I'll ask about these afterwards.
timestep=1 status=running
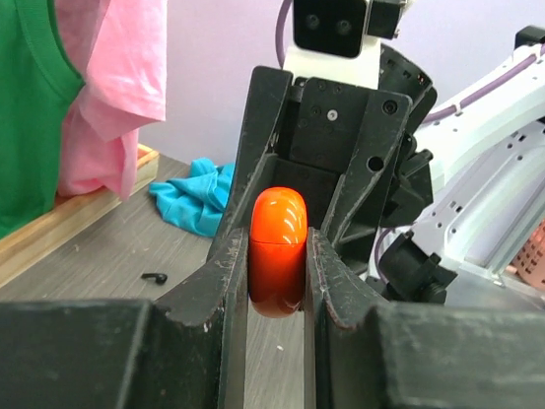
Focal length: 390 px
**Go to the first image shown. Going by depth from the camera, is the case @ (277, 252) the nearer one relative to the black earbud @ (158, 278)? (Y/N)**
Y.

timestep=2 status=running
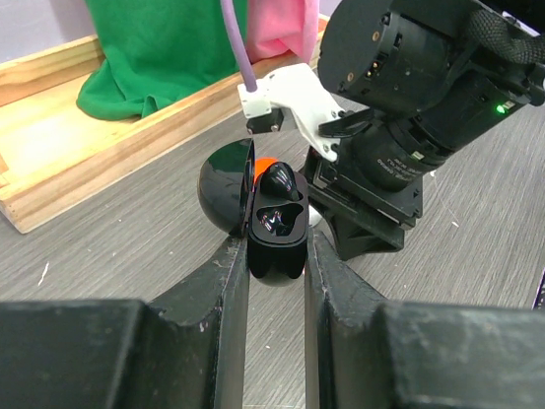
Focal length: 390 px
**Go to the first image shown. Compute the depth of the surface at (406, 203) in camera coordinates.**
Depth: 0.319m.

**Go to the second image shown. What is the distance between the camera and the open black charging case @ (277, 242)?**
The depth is 0.122m.

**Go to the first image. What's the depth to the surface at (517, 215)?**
It's roughly 0.742m from the lens.

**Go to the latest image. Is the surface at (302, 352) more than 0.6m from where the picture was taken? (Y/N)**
N.

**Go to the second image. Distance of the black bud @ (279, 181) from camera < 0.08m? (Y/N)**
N.

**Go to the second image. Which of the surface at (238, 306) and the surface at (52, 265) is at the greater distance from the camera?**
The surface at (52, 265) is further away.

